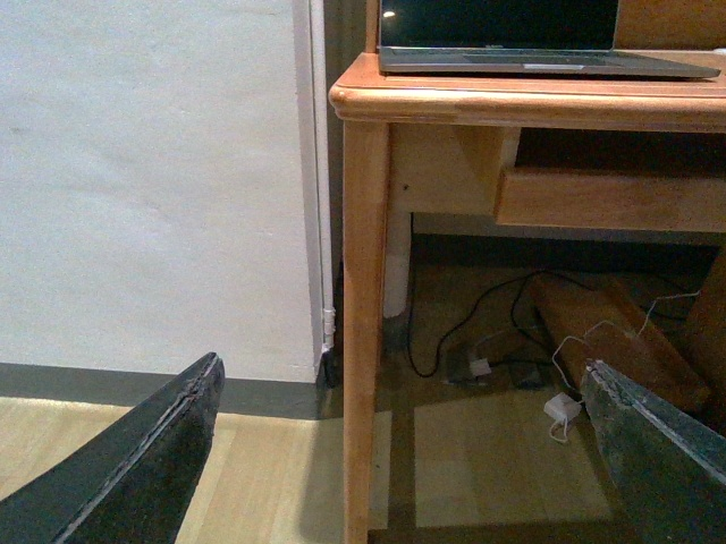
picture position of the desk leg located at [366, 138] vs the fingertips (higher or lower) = higher
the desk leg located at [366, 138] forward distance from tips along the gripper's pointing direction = 291mm
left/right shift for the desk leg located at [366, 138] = 5mm to the left
